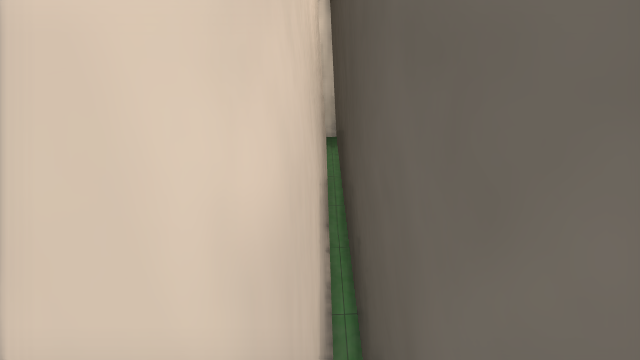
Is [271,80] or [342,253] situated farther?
[342,253]

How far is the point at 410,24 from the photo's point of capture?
0.25 m

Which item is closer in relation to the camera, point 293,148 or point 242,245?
point 242,245

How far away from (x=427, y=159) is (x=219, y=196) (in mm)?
179

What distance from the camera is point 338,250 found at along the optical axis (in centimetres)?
157.1

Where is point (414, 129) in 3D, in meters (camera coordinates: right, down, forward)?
(0.077, -0.041, 0.258)

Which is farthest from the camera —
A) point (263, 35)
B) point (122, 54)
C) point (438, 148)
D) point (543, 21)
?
point (438, 148)

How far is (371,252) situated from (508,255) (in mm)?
506

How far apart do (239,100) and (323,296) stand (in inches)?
23.15

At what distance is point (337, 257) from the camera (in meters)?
1.53

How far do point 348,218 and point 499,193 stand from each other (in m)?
1.40

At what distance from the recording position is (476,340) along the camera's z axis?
163 millimetres

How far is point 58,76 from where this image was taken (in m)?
0.04

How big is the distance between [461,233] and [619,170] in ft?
0.34

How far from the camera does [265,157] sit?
146mm

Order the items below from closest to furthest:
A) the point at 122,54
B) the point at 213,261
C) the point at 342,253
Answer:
the point at 122,54 < the point at 213,261 < the point at 342,253

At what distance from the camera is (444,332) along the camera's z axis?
0.698 ft

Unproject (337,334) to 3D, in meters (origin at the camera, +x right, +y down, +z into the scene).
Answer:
(0.064, 0.568, 1.158)

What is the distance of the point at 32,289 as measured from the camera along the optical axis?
0.102ft

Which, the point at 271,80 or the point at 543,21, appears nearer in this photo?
the point at 543,21

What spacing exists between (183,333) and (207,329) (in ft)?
0.04

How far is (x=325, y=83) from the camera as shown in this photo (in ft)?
9.26

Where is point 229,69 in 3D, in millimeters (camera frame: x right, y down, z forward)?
(-28, -35, 99)
